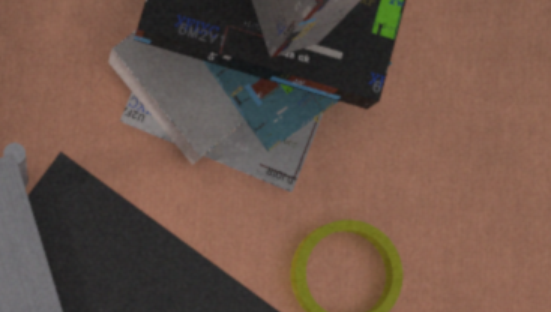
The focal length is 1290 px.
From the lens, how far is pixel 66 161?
3.659 ft

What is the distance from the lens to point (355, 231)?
1.139 m

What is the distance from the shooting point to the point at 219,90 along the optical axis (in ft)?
3.536

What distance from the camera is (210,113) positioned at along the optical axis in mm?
1074

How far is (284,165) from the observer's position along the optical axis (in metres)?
1.139
